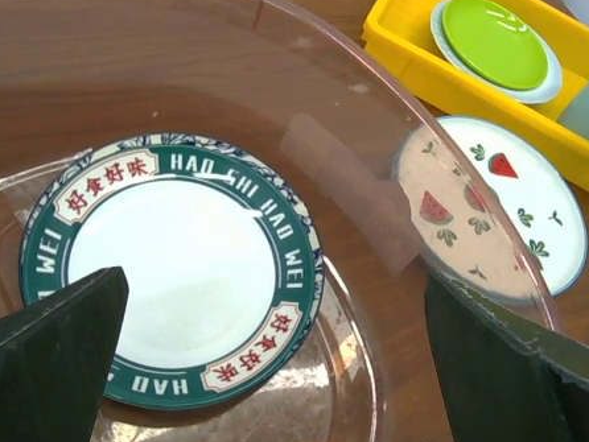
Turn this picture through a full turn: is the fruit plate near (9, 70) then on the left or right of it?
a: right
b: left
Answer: b
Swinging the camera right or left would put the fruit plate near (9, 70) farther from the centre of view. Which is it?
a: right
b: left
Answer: a
